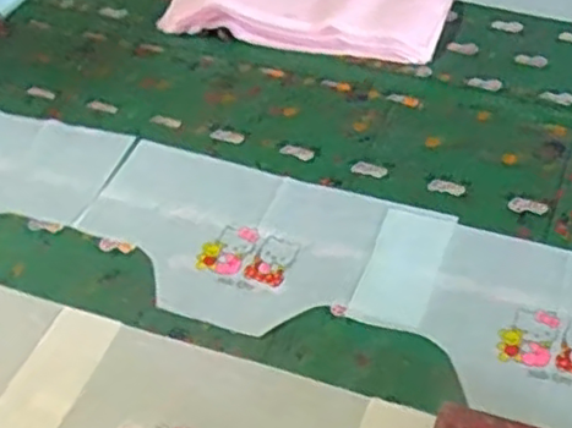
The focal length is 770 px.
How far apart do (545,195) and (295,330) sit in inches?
10.35

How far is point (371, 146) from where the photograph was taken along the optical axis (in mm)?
770

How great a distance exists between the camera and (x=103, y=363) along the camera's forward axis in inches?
25.55

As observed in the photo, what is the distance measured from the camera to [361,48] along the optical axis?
86.3 centimetres

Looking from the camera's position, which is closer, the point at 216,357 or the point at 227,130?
the point at 216,357

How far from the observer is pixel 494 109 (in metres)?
0.78

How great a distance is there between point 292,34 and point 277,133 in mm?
142

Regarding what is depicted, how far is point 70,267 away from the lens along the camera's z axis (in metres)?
0.72

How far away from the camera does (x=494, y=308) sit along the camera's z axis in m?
0.63

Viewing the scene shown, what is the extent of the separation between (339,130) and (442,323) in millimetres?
248

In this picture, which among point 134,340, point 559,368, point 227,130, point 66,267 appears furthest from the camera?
point 227,130

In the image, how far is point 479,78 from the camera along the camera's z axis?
2.670 ft

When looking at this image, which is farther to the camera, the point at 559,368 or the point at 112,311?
the point at 112,311

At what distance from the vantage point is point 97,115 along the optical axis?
86.9 cm

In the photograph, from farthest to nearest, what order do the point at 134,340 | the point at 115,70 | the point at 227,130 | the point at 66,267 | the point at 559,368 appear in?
the point at 115,70
the point at 227,130
the point at 66,267
the point at 134,340
the point at 559,368

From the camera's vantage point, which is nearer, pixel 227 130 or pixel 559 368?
pixel 559 368

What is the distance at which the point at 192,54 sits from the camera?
91.6cm

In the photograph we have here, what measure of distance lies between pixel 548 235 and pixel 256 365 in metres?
0.28

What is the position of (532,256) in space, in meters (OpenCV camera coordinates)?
(0.214, 0.037, 0.655)

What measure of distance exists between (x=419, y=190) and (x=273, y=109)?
0.20m

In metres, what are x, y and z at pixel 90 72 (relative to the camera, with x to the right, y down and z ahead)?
(-0.224, -0.164, 0.929)

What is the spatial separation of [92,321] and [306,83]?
34.2 cm

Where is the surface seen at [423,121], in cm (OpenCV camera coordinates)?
(14.0, -9.5, 78.0)
